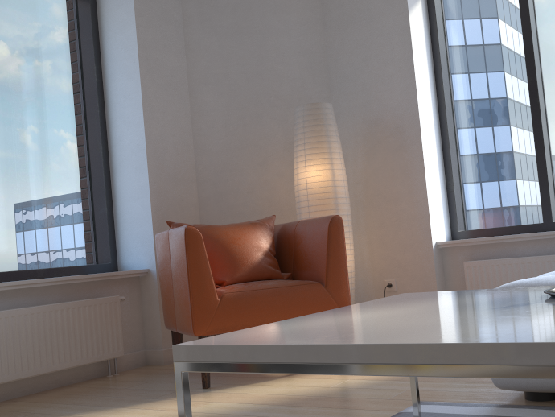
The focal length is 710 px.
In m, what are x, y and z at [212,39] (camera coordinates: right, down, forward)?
(-0.45, -1.16, 4.94)

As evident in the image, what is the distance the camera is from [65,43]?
4.65 metres

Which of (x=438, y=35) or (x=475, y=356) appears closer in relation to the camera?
(x=475, y=356)

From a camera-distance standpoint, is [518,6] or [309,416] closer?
[309,416]

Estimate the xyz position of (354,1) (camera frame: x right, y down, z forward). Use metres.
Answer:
(0.53, -1.43, 4.95)

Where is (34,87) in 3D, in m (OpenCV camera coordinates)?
(-1.50, -0.74, 4.42)

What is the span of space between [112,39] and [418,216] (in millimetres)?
2302

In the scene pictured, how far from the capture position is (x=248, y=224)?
13.4ft

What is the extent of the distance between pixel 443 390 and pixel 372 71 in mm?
2592

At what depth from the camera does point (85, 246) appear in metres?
4.59

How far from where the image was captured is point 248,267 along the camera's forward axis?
3.81 meters

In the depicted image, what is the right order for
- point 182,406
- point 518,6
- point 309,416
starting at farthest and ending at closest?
point 518,6, point 309,416, point 182,406

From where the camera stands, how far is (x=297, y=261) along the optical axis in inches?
157

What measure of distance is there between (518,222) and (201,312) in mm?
2420

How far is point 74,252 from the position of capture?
4516 mm

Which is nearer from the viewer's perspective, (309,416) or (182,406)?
(182,406)

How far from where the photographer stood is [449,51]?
5037 millimetres

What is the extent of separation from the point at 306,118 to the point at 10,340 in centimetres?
217

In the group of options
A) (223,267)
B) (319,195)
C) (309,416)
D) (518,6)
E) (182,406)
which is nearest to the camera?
(182,406)

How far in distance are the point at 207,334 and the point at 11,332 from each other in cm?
102

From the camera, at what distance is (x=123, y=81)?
4603 millimetres

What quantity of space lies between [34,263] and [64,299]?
390 mm

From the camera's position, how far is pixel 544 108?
15.3 feet
